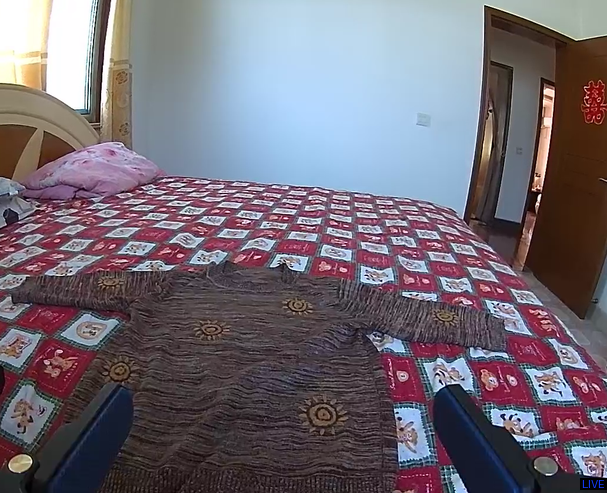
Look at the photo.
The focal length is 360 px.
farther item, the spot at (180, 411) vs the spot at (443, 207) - the spot at (443, 207)
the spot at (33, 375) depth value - 0.4 meters
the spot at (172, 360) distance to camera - 0.4 meters
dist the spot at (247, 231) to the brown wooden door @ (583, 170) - 2.5 meters
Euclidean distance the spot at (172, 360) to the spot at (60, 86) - 1.9 meters
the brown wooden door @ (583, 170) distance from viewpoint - 2.1 meters
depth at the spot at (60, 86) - 1.5 meters
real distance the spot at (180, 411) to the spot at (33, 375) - 0.2 meters
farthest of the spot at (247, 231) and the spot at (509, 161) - the spot at (509, 161)
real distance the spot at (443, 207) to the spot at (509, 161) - 3.2 meters
